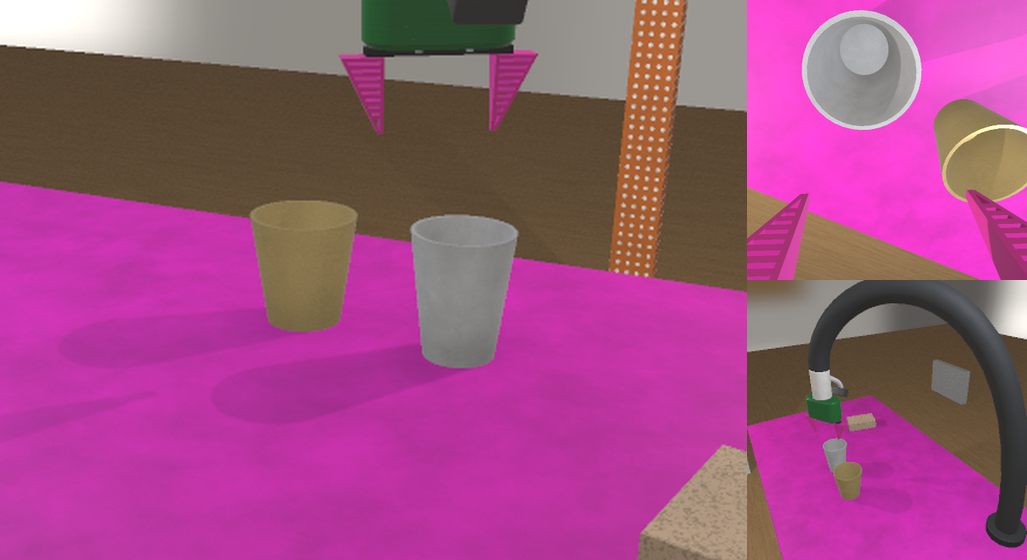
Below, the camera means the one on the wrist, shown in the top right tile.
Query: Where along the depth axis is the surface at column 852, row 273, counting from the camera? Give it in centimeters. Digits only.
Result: 144.0
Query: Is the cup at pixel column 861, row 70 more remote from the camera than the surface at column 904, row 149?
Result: no
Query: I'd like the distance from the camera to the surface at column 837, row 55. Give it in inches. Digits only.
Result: 8.3
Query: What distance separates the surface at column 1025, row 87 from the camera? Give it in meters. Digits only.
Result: 0.255
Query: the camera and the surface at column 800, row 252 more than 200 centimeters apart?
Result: no
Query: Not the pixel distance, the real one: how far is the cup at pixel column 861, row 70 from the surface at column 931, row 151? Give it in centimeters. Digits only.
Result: 12.4
